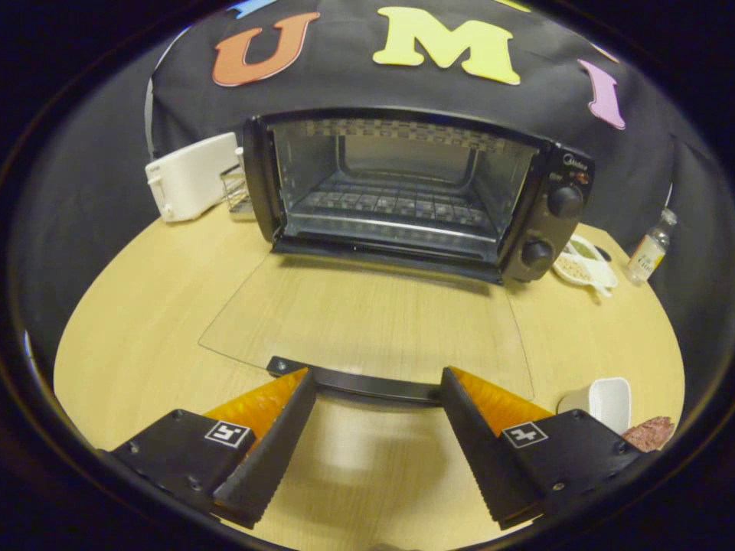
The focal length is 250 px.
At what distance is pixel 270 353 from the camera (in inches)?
7.69

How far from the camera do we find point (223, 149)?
0.400m

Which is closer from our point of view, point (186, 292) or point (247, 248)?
point (186, 292)

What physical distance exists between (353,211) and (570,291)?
0.328m

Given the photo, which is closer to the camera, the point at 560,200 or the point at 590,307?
the point at 560,200

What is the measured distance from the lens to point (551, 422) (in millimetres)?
58

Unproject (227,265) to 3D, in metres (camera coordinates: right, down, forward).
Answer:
(-0.189, -0.015, 0.293)

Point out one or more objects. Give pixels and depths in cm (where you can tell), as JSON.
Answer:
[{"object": "table", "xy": [137, 306]}, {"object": "toaster oven", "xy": [413, 191], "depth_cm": 35.0}, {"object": "door handle", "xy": [363, 385], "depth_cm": 15.4}]

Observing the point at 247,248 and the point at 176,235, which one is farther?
the point at 176,235

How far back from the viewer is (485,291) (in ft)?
0.870

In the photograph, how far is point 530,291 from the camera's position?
0.866 feet

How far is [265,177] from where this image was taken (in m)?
0.226

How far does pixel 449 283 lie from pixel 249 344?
225mm

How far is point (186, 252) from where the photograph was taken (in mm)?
318

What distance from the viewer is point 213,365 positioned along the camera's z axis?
180mm

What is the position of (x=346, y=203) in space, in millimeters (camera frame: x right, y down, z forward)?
(-28, -109, 312)

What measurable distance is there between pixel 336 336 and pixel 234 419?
14.1 centimetres

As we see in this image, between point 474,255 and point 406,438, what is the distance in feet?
0.714
